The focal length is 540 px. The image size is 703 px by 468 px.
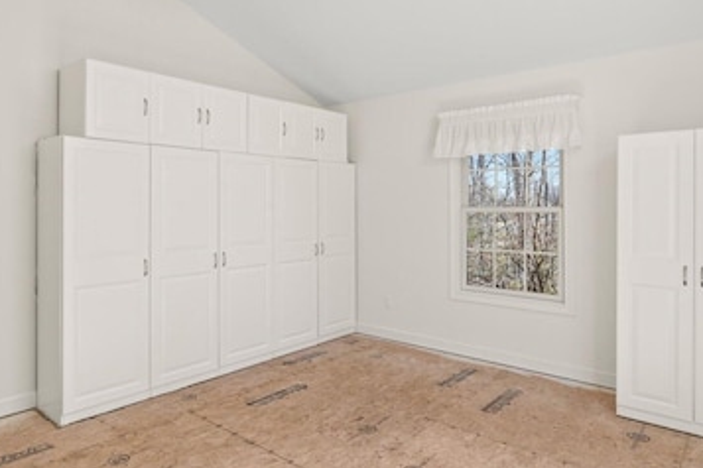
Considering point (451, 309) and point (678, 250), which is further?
point (451, 309)

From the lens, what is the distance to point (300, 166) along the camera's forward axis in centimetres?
488

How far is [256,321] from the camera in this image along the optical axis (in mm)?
4469

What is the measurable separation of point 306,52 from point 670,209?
9.90 feet

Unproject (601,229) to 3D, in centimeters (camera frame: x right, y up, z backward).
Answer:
(182, 4, -426)

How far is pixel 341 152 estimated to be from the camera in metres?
5.42

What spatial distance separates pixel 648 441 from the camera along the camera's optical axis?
3373 mm

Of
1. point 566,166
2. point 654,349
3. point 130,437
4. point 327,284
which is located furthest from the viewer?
point 327,284

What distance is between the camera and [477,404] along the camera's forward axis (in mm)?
3845

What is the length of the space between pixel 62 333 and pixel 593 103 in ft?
13.3

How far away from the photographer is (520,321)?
4656mm

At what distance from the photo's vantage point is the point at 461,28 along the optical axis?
4.11 meters

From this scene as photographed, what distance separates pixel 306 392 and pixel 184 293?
3.76 feet

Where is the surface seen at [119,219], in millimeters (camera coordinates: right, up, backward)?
(-1555, 97, -3398)

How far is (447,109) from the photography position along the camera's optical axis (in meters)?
4.97

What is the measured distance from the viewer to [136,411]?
11.1ft

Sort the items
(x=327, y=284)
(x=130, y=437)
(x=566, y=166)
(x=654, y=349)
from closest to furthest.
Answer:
(x=130, y=437), (x=654, y=349), (x=566, y=166), (x=327, y=284)

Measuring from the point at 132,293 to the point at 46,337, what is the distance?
0.61 metres

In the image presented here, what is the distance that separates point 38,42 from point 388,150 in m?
3.20

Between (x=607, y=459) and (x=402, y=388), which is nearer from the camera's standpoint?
(x=607, y=459)

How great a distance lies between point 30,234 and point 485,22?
3.51 m

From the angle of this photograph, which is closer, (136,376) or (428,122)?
(136,376)

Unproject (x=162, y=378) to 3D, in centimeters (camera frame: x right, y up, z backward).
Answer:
(-136, -103, -370)
